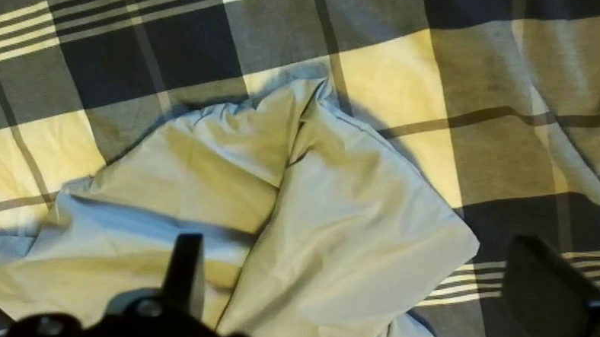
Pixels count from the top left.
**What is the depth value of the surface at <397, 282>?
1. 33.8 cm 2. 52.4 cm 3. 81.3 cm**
2

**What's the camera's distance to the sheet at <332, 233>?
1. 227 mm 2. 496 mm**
2

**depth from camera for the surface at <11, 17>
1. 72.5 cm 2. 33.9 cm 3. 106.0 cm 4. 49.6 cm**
4

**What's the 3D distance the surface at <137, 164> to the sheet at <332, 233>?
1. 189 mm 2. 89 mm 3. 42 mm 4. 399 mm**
1

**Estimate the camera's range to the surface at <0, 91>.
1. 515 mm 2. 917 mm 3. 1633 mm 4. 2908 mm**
1

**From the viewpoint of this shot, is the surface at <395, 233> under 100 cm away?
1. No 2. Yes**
2

